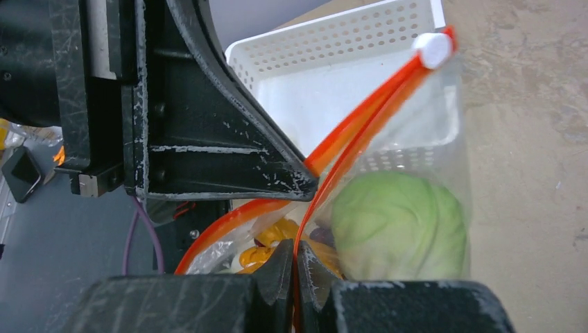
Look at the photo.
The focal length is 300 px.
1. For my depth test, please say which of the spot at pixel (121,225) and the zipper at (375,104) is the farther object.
spot at pixel (121,225)
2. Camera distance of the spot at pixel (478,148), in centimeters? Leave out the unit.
34.8
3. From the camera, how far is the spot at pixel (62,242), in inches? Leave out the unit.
21.3
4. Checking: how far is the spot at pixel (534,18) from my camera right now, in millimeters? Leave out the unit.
384
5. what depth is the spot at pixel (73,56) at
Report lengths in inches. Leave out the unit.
4.1
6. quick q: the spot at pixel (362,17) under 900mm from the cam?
yes
